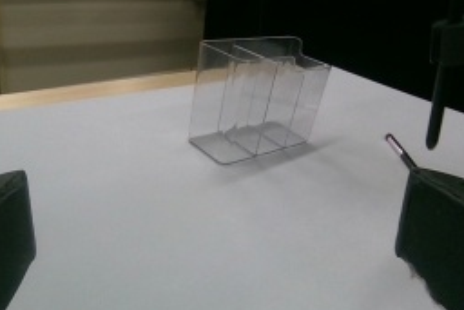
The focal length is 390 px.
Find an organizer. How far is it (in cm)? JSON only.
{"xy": [258, 95], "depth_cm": 34.5}
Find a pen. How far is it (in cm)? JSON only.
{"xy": [437, 115], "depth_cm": 25.2}
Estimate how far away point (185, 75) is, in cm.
65.5
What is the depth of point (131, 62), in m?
1.743
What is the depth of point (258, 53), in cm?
39.8
